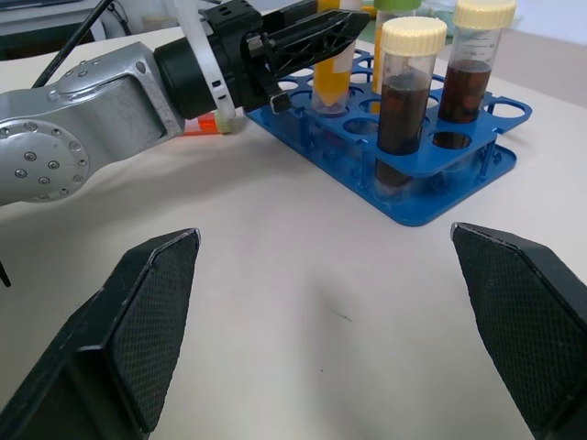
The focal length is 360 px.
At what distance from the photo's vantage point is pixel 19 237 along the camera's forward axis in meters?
0.254

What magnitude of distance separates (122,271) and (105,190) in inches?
10.02

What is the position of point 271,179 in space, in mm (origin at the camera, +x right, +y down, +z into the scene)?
(-13, -32, 290)

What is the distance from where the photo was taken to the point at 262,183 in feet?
0.938

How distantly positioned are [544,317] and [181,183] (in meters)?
0.269

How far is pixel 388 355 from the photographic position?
167 mm

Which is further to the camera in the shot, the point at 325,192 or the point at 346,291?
the point at 325,192

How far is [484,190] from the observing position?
0.256m

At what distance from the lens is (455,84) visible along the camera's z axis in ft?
0.788

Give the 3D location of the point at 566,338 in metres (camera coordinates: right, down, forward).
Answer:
(0.046, 0.020, 0.060)

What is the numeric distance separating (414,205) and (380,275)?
6.6 cm

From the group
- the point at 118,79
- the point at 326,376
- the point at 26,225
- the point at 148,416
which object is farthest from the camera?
the point at 26,225

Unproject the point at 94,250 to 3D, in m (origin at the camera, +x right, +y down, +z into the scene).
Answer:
(-0.127, 0.020, 0.237)

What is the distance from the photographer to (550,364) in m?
0.063

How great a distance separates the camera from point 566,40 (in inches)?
18.52

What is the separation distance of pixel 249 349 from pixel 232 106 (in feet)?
0.488

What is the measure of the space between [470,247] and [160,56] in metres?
0.205

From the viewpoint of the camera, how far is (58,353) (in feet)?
0.180

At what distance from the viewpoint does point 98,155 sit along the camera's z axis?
0.219 m

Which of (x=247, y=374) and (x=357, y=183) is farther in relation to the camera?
(x=357, y=183)

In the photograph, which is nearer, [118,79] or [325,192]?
[118,79]

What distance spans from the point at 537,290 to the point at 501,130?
8.57 inches

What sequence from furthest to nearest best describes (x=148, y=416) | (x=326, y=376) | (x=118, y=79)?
1. (x=118, y=79)
2. (x=326, y=376)
3. (x=148, y=416)
